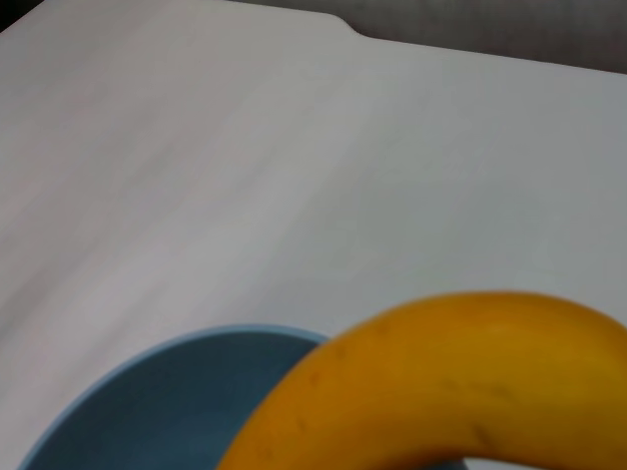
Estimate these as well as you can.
Can you tell how far the spot at (25, 238) is from the camera in cm? A rough figure will do. Return JSON.
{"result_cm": 43}
Camera-to-spot at (421, 22) range in cm? A rough figure will do. Return JSON.
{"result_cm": 50}
In this picture, how far from the camera is the spot at (1, 410) in cm? A rough figure will do. Return JSON.
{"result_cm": 34}
From the camera's viewpoint, is the spot at (132, 14) closer in than the spot at (310, 235)? Return JSON.
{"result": false}
How far back from the lens is the spot at (301, 319) in cm? A rough figure will do. Return JSON.
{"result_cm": 33}
